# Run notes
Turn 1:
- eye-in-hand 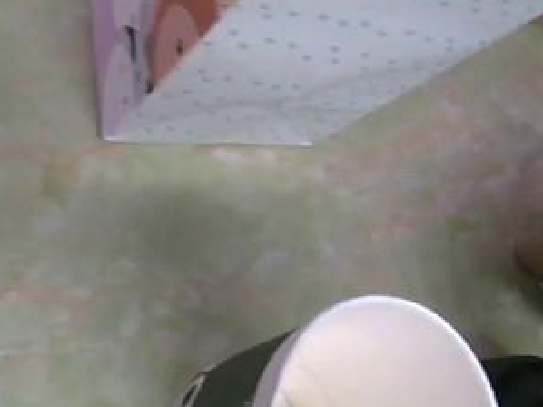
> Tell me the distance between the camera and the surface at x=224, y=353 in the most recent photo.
313 mm
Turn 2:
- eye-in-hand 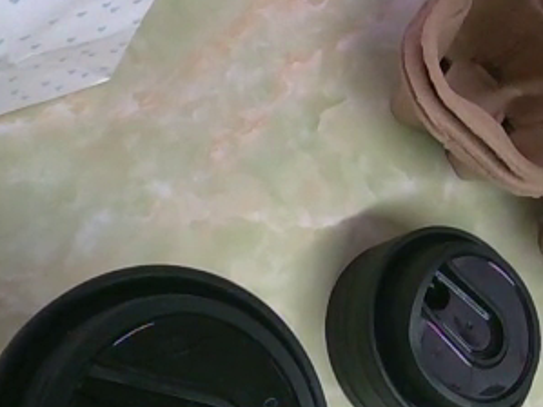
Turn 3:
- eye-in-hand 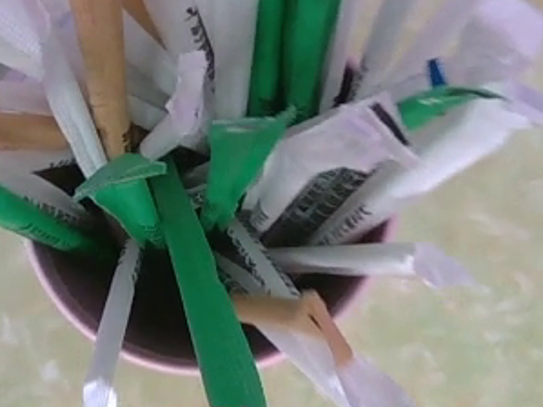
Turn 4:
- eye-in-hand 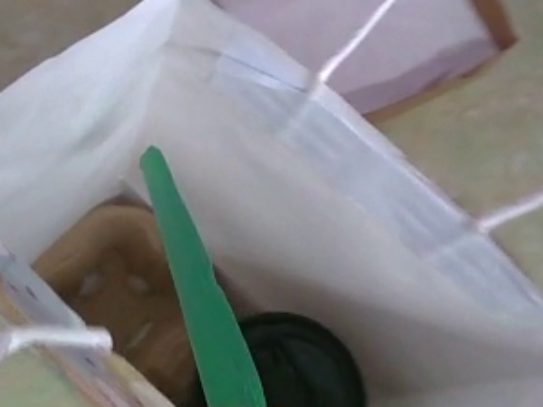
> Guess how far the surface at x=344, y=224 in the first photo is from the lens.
366 mm
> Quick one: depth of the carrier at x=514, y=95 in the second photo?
384 mm
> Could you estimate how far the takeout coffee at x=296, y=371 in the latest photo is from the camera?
360 mm
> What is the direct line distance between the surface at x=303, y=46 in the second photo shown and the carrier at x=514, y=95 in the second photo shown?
118 mm
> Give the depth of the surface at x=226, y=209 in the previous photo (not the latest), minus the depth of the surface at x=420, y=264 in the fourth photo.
-121 mm
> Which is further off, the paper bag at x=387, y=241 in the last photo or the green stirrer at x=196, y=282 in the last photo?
The paper bag
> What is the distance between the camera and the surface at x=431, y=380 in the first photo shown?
249 mm
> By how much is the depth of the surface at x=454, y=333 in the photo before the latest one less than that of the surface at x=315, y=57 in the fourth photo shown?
196 mm
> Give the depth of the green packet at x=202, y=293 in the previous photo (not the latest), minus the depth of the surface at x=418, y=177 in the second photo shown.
-228 mm
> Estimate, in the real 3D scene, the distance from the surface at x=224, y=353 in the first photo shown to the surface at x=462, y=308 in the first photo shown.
146 mm
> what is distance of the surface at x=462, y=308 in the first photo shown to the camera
391 mm
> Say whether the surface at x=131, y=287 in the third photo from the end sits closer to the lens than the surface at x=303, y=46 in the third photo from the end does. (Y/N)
Y
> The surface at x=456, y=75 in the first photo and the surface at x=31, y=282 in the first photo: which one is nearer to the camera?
The surface at x=31, y=282 in the first photo
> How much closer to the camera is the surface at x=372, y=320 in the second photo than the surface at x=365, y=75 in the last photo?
269 mm
